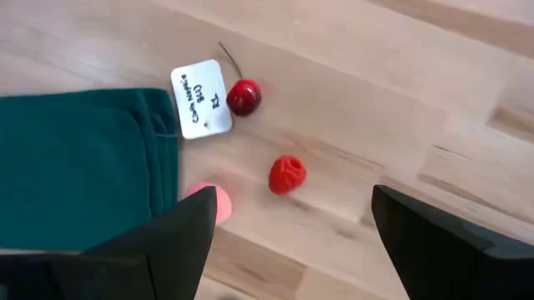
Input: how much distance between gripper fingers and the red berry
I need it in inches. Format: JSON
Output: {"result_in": 2.4}
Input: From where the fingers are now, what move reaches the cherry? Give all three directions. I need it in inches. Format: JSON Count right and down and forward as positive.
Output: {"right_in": -1.1, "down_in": -1.1, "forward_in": 2.8}
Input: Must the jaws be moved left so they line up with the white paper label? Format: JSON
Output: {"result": true}
